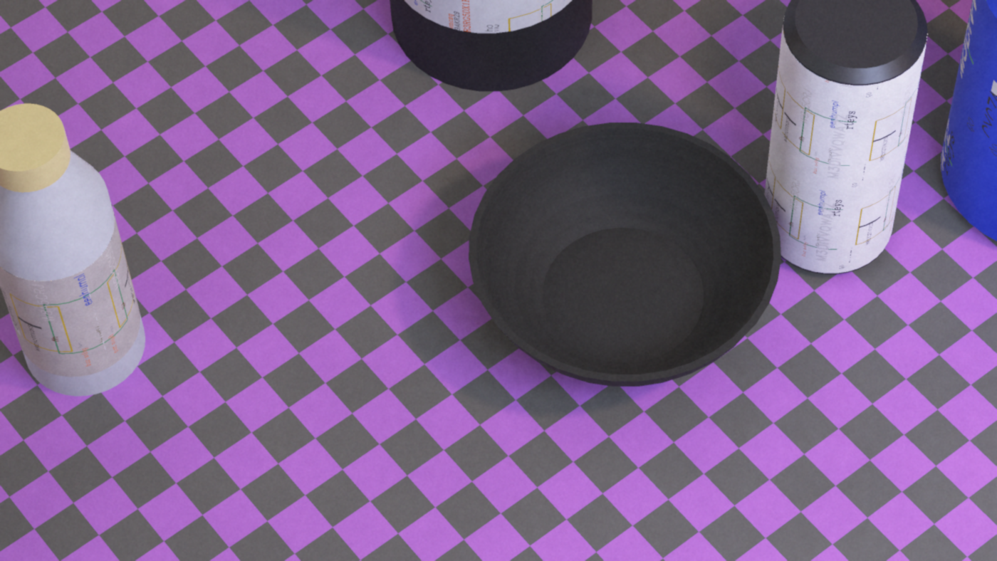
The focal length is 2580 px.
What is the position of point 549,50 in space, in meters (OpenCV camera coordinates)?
(0.022, -0.097, 1.091)

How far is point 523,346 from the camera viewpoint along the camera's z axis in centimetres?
98.7

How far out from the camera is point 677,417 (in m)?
1.012

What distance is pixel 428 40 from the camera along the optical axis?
1.086 metres

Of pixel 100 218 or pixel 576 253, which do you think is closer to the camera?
pixel 100 218

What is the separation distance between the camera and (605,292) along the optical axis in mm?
1040

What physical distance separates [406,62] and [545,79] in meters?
0.061

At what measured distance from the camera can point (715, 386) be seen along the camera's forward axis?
1019 millimetres

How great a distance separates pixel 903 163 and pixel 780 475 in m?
0.131

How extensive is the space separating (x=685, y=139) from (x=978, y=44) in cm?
12.7

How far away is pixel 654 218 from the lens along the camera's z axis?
1.055 m

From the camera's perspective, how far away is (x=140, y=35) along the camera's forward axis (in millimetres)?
1124

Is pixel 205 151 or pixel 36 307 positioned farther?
pixel 205 151

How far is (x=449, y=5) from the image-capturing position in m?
1.058

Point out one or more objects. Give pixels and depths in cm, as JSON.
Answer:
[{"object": "can", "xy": [842, 127], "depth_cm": 95.9}]

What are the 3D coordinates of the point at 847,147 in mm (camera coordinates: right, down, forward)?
(131, -50, 969)

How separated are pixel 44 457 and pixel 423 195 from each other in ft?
0.627
